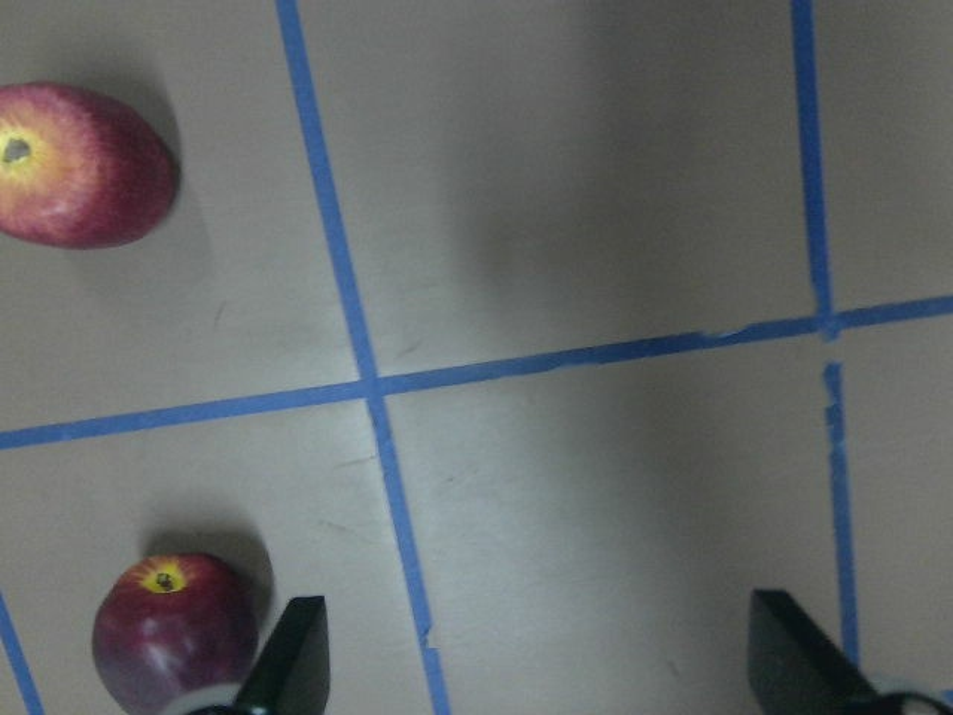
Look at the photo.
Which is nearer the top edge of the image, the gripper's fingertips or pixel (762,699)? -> the gripper's fingertips
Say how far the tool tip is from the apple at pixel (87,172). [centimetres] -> approximately 25.3 centimetres
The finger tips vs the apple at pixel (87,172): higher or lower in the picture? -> lower
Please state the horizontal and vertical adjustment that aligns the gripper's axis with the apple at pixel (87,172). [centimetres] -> 17.6 centimetres left / 12.0 centimetres up
